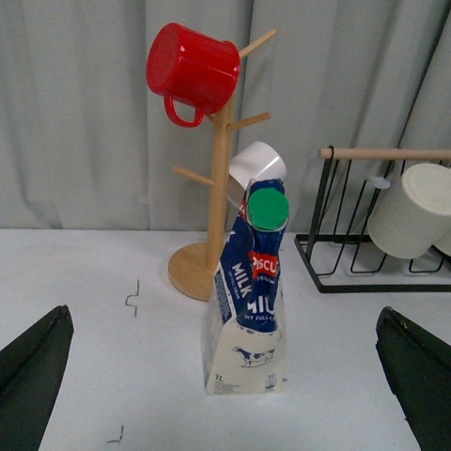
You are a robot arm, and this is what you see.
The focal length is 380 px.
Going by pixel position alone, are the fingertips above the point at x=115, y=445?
Yes.
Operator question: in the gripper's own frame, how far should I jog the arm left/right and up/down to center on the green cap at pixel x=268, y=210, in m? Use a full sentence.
Move the gripper 0.049 m to the right and 0.046 m down.
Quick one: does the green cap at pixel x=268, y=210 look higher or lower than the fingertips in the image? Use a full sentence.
In the image, the green cap at pixel x=268, y=210 appears higher than the fingertips.
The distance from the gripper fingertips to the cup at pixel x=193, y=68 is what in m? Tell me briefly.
Close to 0.296 m.
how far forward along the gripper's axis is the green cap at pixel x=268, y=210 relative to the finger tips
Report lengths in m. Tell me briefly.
0.149 m from the fingertips.
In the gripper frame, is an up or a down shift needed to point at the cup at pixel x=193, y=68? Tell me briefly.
Shift up.
